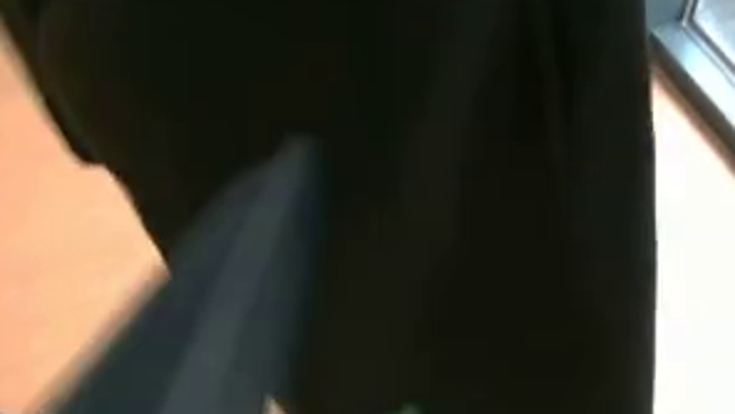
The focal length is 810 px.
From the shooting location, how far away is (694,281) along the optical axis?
4.037ft

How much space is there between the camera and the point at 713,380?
113.5cm

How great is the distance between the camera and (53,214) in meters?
1.334

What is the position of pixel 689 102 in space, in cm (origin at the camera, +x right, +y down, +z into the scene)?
(60.1, -19.7, 143.5)

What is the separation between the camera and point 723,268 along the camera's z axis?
1.232m

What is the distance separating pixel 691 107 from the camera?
1.426 meters

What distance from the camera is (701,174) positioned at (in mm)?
1336

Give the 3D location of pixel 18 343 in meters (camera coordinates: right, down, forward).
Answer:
(-0.472, 0.189, 1.217)

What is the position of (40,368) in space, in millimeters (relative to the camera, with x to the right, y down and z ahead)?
(-433, 219, 1188)

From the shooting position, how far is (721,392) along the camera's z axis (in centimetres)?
112.3

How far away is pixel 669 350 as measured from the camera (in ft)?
3.866

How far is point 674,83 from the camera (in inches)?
57.78
